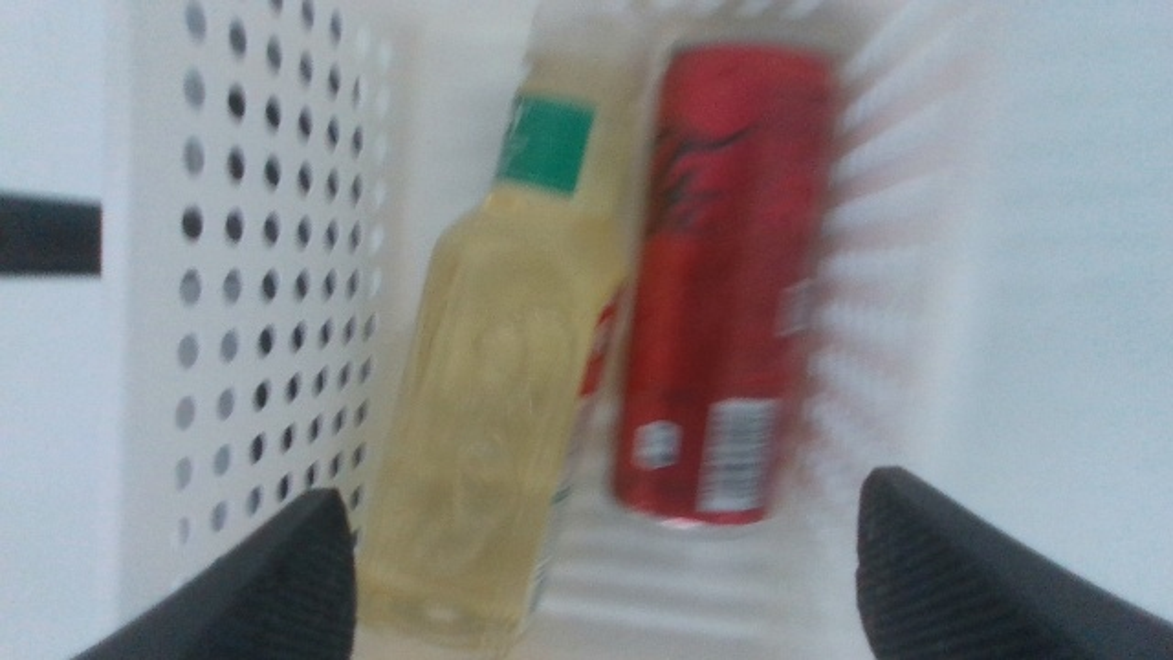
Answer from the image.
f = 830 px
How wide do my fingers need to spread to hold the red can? Roughly 49mm.
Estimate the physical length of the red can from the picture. Roughly 144mm.
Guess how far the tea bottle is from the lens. Roughly 234mm.
